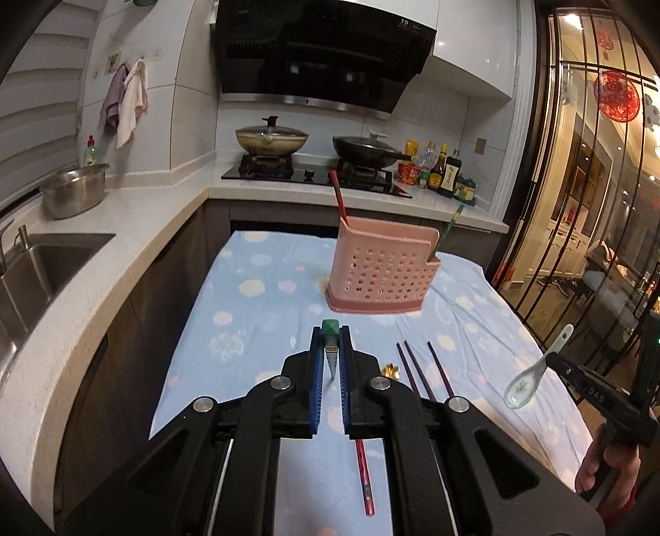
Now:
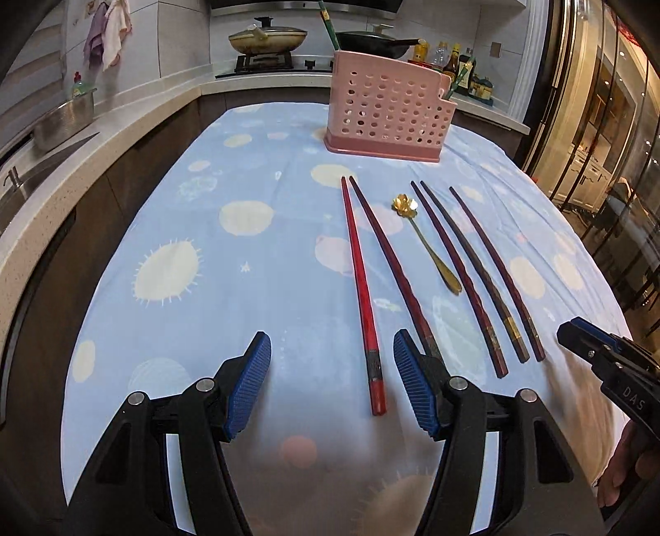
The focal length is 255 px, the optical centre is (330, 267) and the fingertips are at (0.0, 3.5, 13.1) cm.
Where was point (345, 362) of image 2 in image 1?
[350, 489]
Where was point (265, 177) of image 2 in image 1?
[282, 343]
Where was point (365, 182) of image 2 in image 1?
[361, 346]
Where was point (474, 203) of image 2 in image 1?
[447, 354]
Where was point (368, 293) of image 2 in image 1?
[363, 450]
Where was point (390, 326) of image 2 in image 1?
[377, 466]
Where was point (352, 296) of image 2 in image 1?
[353, 453]
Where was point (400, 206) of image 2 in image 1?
[388, 375]
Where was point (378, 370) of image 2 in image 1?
[370, 493]
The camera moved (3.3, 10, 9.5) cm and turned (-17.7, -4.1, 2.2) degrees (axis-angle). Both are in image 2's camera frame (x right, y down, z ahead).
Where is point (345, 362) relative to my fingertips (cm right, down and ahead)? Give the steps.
Same point in image 1: (350, 489)
Lens distortion: too large to triangulate
Depth: about 14.3 cm
Right of the camera: about 0.9 cm
Down from the camera: about 5.6 cm
Offset = (right, down, depth) - fingertips = (0.9, 5.6, 14.3) - (0.0, 3.5, 13.1) = (0.9, 2.1, 1.2) cm
Between the fingers? no
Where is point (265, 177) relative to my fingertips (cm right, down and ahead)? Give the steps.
Same point in image 1: (282, 343)
Lens distortion: too large to triangulate
Depth: about 26.4 cm
Right of the camera: about -7.2 cm
Down from the camera: about -10.0 cm
Offset = (right, down, depth) - fingertips = (-7.2, -10.0, 26.4) - (0.0, 3.5, 13.1) = (-7.2, -13.5, 13.3) cm
Between the fingers? no
